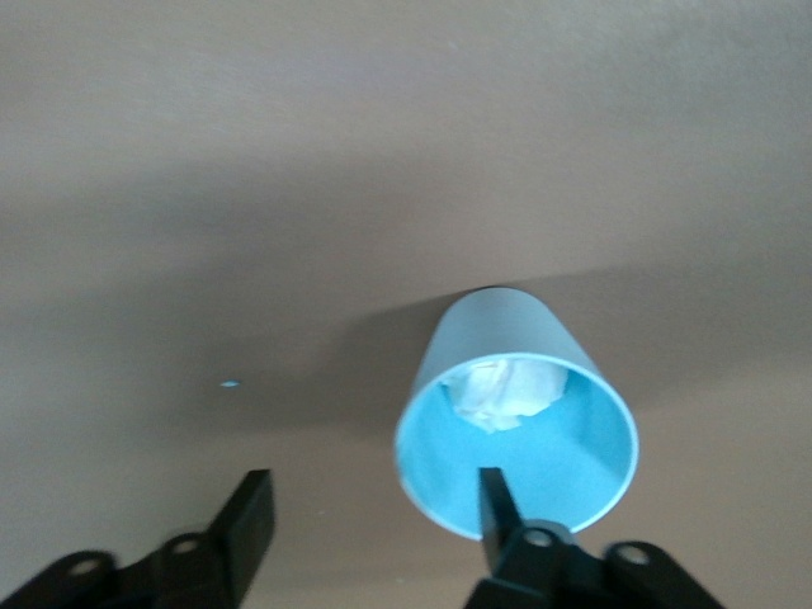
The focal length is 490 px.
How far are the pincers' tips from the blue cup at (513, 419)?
~76 mm.
